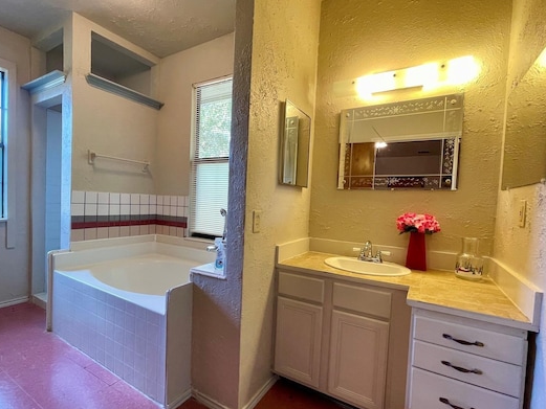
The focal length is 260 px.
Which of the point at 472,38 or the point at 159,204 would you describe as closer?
the point at 472,38

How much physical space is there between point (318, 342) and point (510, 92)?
5.79ft

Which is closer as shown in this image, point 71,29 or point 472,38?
point 472,38

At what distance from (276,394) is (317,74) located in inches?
90.9

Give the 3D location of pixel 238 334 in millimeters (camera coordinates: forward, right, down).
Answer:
(1418, -192, 708)

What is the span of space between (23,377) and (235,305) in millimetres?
1536

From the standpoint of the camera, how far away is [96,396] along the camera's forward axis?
1.52 m

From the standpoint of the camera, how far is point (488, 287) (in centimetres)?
142

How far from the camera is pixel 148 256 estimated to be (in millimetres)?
2865

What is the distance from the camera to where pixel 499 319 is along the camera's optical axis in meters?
1.04

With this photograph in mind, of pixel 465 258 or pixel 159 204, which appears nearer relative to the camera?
pixel 465 258

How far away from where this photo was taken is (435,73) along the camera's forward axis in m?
1.75

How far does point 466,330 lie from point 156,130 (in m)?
3.21

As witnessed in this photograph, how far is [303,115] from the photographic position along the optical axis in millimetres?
1920

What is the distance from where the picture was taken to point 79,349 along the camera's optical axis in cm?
196

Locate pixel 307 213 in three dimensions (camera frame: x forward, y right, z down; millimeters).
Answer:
(2134, 271, 77)

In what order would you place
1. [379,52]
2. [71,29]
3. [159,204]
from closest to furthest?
[379,52], [71,29], [159,204]

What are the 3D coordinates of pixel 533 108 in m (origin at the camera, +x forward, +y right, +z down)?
(1.19, 1.11, -0.41)

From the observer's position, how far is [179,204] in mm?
2902

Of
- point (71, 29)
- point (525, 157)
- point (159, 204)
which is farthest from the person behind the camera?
point (159, 204)

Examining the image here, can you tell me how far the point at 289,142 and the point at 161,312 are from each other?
4.30 feet

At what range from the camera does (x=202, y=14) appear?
2.33m

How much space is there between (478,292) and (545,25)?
1.17m
